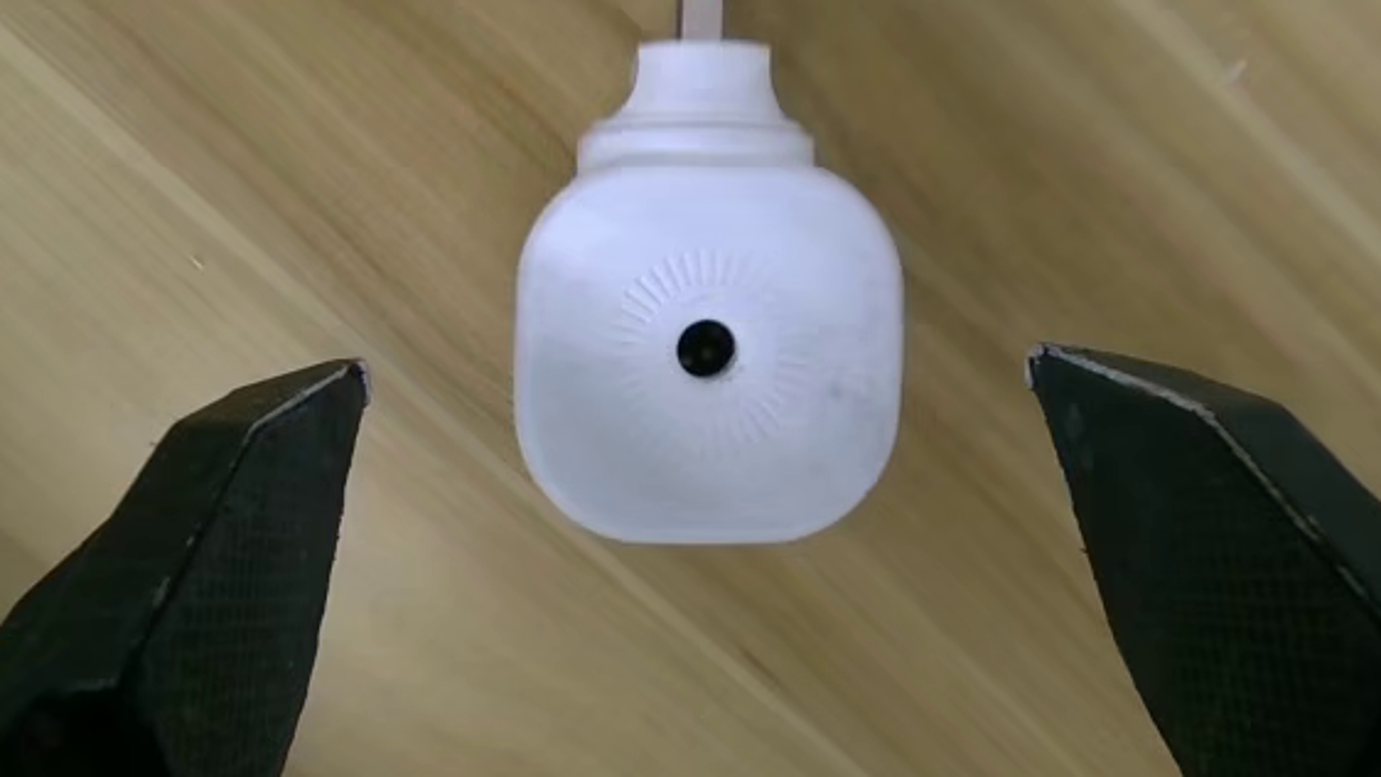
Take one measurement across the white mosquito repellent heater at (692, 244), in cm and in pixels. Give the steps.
True size ≈ 4.2 cm
Endpoints: (527, 244), (893, 244)
Apparent size = 893 - 527 = 366 px
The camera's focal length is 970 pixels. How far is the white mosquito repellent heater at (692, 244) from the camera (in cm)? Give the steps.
Distance from the camera = focal length * true size / apparent size = 970 * 4.2 / 366 = 11.1 cm
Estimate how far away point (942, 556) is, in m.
0.158
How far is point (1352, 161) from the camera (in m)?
0.154
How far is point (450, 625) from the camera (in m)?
0.158
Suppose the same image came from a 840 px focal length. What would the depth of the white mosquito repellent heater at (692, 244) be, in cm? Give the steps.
Distance from the camera = focal length * true size / apparent size = 840 * 4.2 / 366 = 9.6 cm
